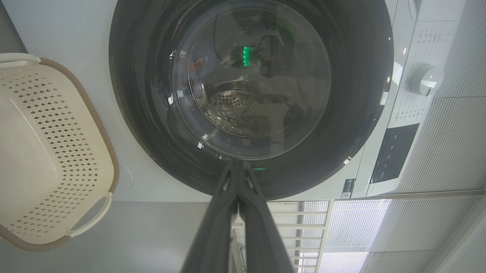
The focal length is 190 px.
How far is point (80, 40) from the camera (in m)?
0.329
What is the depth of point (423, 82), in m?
0.323
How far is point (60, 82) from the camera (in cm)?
33.5
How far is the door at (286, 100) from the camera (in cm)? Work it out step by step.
True size ≈ 47.0 cm
Edges: (117, 100), (379, 100)
Apparent size = 379 - 117 = 262 px
Distance = focal length × true size / apparent size = 190 × 47.0 / 262 = 34.1 cm
